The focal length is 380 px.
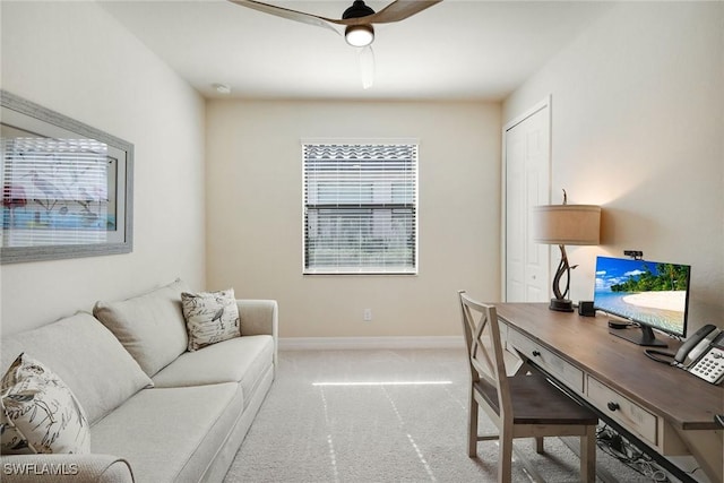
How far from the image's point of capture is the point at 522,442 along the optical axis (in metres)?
2.24

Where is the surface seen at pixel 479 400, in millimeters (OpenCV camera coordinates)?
(605, 824, 1952)

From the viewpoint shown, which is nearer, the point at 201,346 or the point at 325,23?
the point at 325,23

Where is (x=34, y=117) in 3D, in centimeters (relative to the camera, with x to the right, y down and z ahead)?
(-154, -59, 178)

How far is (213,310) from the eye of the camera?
8.91ft

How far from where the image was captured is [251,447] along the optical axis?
2.14m

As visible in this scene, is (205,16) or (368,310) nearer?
(205,16)

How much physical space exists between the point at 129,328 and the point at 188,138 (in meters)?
2.03

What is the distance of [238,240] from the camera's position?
392 centimetres

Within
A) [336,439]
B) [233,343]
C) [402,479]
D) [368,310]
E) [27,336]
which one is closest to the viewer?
[27,336]

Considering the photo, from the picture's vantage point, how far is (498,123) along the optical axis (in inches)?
156

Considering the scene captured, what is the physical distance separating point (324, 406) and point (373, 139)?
258 centimetres

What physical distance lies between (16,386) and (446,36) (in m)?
2.88

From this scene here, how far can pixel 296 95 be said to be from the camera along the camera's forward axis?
3738mm

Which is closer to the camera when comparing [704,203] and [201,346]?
[704,203]

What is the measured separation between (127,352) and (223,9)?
2060 mm

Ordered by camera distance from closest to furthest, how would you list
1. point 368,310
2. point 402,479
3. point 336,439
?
point 402,479 → point 336,439 → point 368,310

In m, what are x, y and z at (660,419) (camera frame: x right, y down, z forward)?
(0.88, 0.52, 1.11)

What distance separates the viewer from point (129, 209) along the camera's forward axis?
252 cm

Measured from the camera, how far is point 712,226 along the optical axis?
1686 mm

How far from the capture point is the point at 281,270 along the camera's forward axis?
12.9 feet

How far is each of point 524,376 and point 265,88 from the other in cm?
319

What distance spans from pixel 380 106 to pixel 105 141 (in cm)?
252
